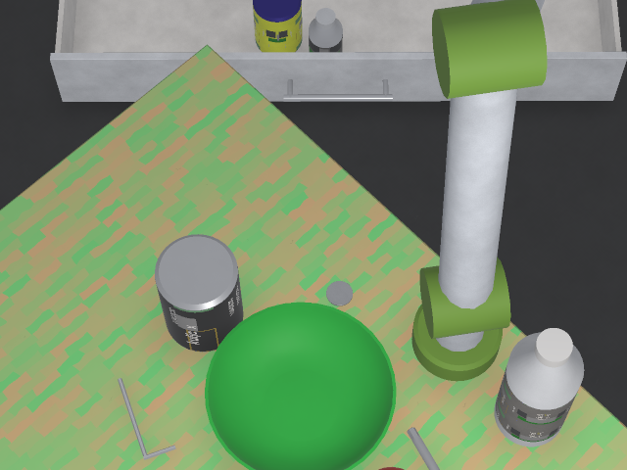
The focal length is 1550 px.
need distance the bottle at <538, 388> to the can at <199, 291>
My estimate is 0.31 m.
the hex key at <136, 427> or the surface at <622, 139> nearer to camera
The hex key at <136, 427> is in front.
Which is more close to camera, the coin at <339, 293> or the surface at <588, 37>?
That would be the coin at <339, 293>.
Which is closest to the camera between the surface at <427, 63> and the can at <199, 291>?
The can at <199, 291> is closest.
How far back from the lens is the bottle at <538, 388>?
Its depth is about 1.30 m.
